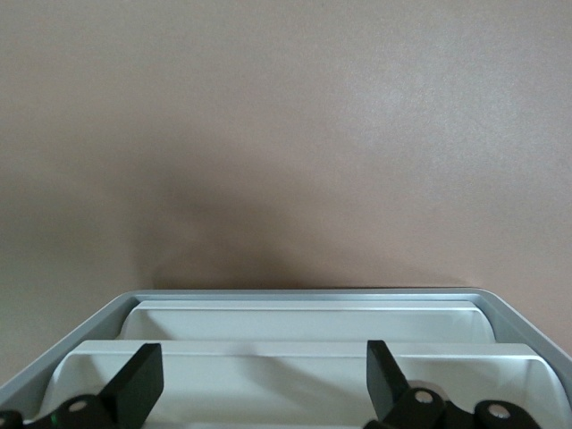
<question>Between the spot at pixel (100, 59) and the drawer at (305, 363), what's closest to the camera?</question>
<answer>drawer at (305, 363)</answer>
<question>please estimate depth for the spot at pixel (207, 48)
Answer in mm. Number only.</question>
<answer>237</answer>
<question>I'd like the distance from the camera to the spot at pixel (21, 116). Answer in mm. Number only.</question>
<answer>263</answer>
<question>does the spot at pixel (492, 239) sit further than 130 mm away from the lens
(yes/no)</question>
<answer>yes</answer>
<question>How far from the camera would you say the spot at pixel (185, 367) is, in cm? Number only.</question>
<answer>18.4</answer>
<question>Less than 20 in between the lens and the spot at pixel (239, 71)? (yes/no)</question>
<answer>yes</answer>
